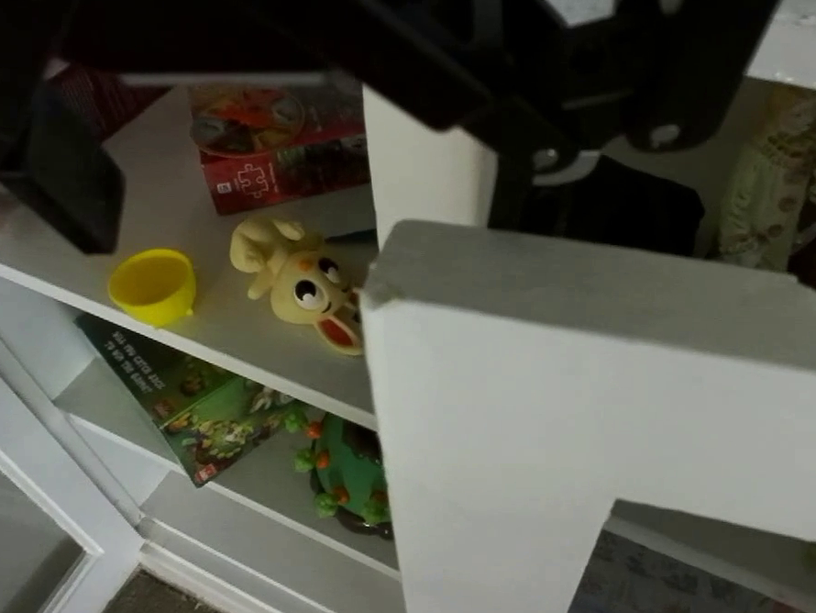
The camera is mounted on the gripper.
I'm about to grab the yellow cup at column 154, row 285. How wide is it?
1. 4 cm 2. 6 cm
2. 6 cm
